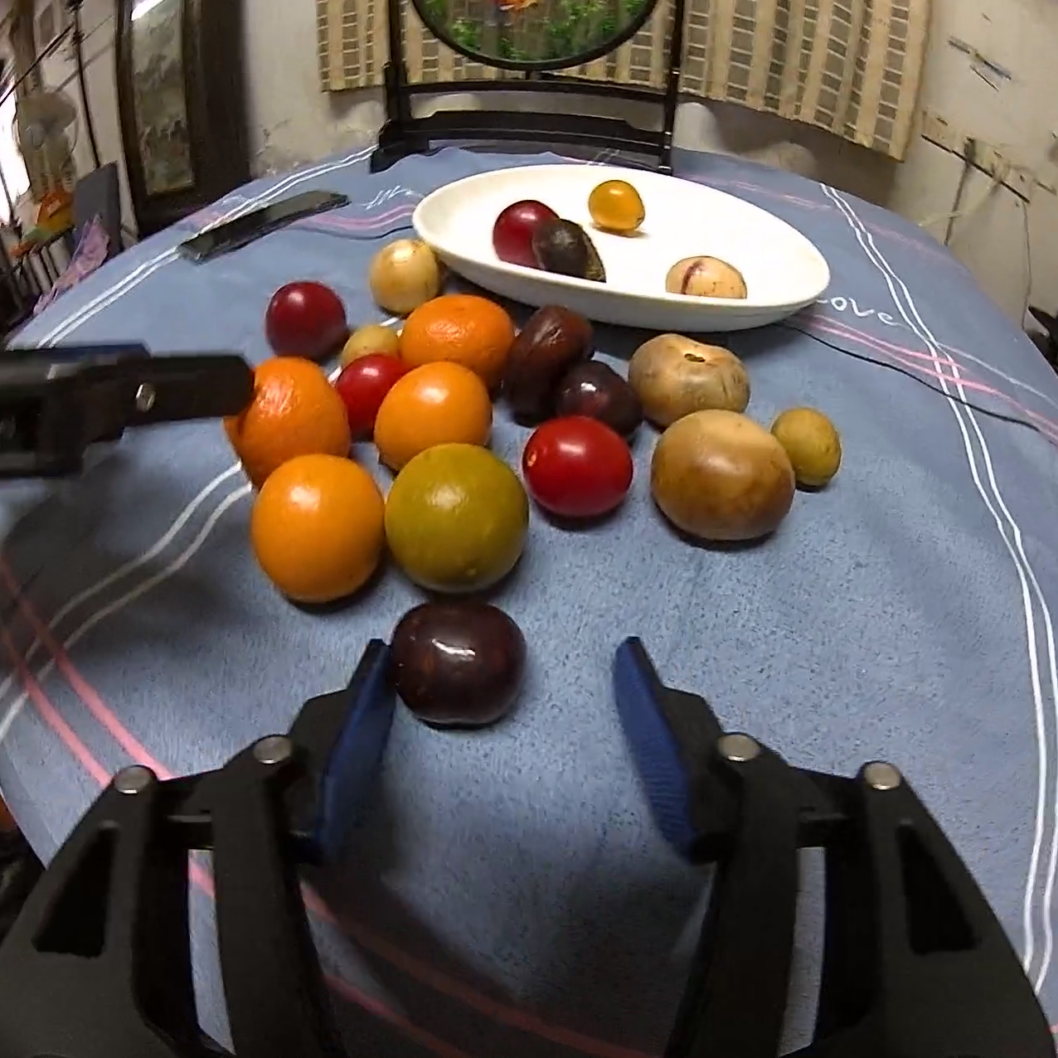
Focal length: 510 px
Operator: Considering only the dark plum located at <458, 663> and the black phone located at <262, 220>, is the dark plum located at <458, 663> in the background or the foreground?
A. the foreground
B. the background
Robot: A
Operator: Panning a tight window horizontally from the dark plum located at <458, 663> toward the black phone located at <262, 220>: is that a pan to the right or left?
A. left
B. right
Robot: A
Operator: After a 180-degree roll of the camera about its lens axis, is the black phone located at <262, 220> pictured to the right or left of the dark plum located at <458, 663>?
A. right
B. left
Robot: A
